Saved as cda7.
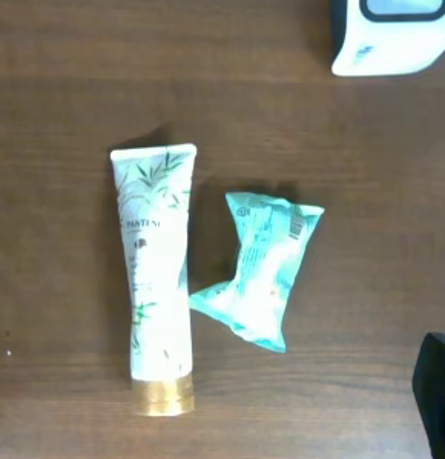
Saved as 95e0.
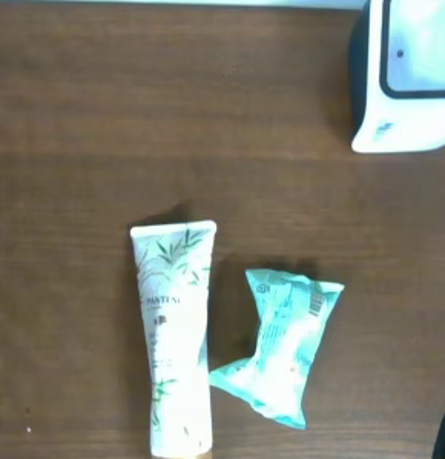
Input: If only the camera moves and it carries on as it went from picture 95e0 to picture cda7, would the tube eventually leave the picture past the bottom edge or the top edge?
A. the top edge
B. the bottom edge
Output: A.
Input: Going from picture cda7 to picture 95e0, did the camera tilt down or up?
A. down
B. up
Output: B.
